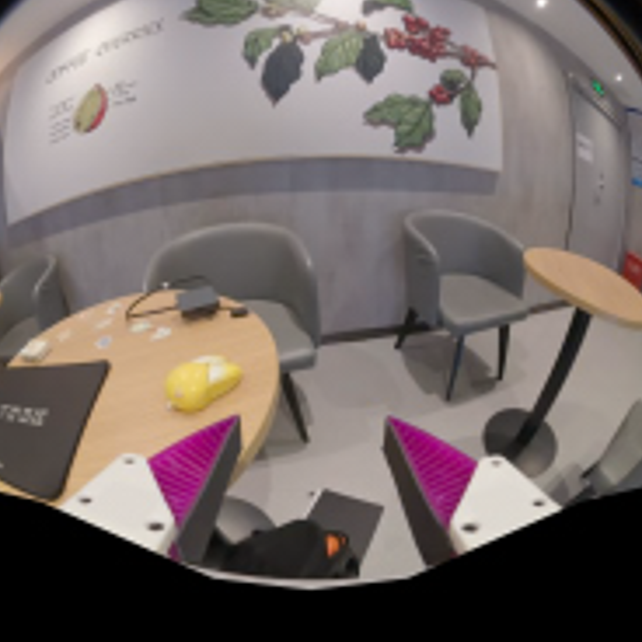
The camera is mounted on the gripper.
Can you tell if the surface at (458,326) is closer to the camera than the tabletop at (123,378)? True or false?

False

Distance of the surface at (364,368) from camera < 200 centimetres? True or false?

True

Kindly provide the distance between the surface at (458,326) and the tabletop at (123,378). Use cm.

Approximately 117.1 centimetres.

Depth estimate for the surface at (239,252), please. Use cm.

It's roughly 123.7 centimetres from the lens.

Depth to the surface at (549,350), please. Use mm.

The camera is 1688 millimetres from the surface at (549,350).

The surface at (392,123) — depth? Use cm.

Approximately 120.3 centimetres.

